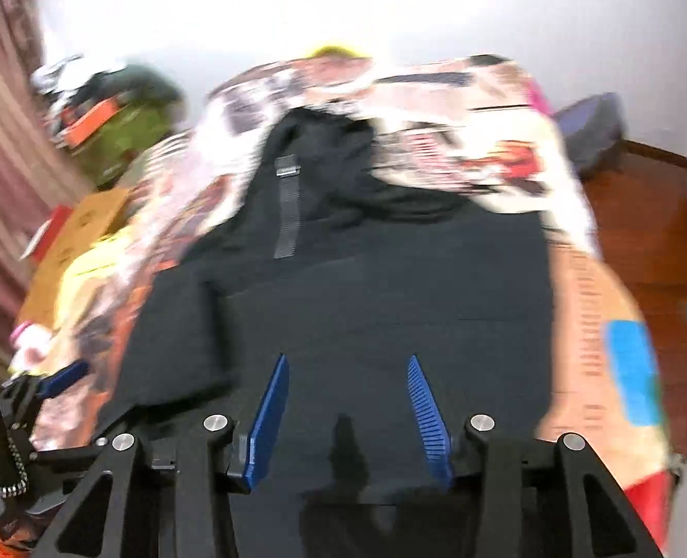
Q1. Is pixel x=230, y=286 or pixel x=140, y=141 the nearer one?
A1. Pixel x=230, y=286

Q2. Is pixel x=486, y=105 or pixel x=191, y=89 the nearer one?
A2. Pixel x=486, y=105

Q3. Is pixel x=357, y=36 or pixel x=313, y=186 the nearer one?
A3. Pixel x=313, y=186

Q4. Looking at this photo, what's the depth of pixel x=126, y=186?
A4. 95.3 cm

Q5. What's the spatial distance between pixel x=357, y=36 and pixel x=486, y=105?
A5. 92.5 cm

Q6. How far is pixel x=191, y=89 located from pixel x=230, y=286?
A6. 162.0 cm

